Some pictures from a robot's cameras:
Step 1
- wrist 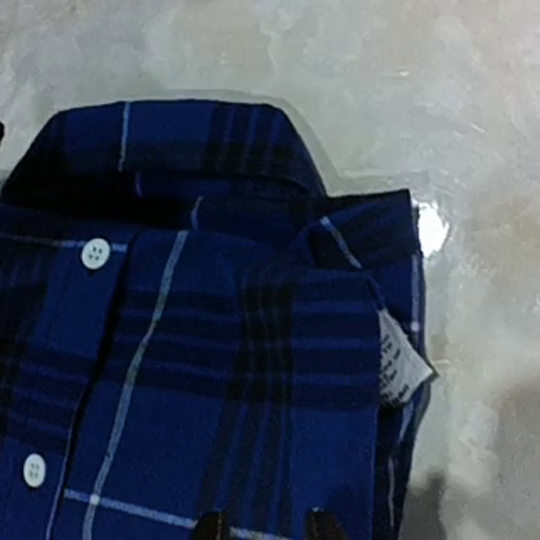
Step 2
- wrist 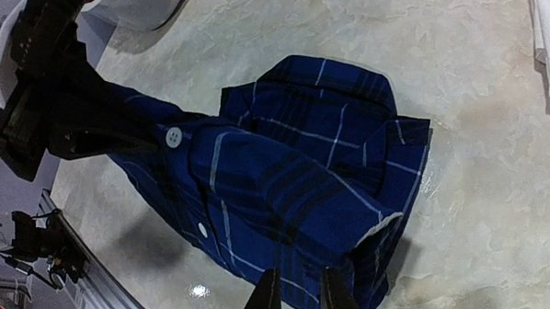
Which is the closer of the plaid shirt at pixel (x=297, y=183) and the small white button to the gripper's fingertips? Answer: plaid shirt
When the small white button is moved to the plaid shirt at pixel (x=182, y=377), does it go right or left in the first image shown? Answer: right
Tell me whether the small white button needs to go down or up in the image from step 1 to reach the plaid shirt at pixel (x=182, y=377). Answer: down
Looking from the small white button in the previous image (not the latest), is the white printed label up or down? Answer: down
